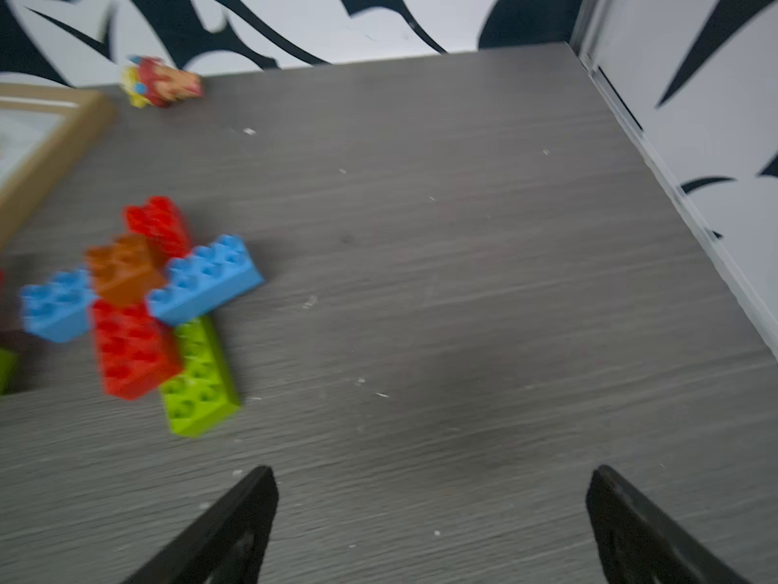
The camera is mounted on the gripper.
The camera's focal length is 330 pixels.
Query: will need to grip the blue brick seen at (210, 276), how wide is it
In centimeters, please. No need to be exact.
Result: 4 cm
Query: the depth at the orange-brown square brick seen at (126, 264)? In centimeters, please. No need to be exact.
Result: 21 cm
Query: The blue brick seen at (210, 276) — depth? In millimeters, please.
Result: 220 mm
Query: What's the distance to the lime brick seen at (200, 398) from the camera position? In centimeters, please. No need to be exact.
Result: 21 cm
